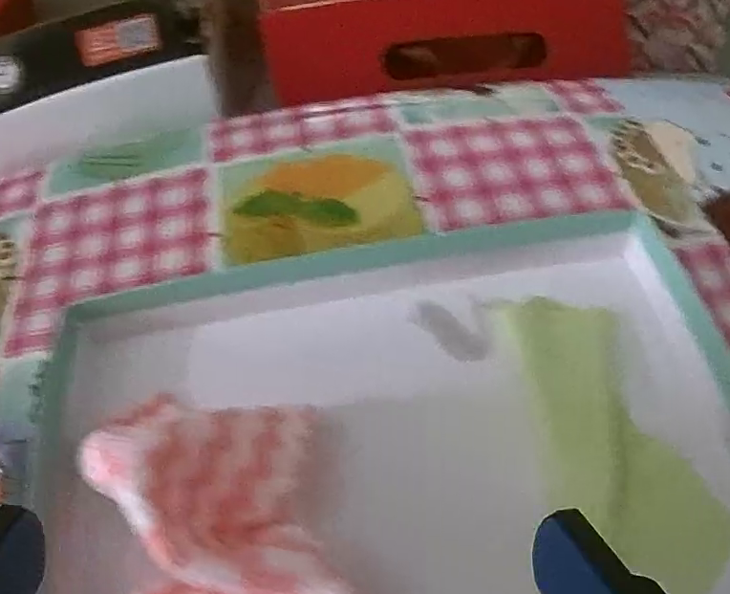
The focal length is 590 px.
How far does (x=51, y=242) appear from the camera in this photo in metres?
0.327

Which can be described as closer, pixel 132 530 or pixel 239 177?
pixel 132 530

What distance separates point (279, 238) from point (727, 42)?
0.664 metres

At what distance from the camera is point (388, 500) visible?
0.218 meters

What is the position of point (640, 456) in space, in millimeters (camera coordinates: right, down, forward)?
(117, 64, 221)

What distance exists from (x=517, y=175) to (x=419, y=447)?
0.183 meters

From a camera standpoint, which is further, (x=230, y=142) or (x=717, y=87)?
(x=717, y=87)

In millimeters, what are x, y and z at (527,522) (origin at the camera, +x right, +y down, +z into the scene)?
(65, 85, 209)

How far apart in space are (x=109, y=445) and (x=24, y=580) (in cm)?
8.5

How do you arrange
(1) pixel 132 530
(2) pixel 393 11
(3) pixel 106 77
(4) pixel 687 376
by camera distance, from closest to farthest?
(1) pixel 132 530
(4) pixel 687 376
(3) pixel 106 77
(2) pixel 393 11

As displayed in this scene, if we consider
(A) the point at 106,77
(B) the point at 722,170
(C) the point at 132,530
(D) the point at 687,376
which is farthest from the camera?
(A) the point at 106,77

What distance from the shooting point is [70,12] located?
0.595 m

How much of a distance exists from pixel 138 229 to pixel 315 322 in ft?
0.440

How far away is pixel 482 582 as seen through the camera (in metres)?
0.195

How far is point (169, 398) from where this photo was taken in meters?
0.250

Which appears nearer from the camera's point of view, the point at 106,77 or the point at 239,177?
the point at 239,177

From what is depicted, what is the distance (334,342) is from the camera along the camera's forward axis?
26.7 centimetres

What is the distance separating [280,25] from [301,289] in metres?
0.264

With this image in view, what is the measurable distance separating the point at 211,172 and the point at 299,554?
10.04 inches

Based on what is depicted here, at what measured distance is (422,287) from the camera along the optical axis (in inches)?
11.20

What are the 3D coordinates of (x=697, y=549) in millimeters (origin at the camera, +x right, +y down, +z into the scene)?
(137, 96, 192)

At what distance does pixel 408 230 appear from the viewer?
31.5 centimetres

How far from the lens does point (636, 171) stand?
340 mm
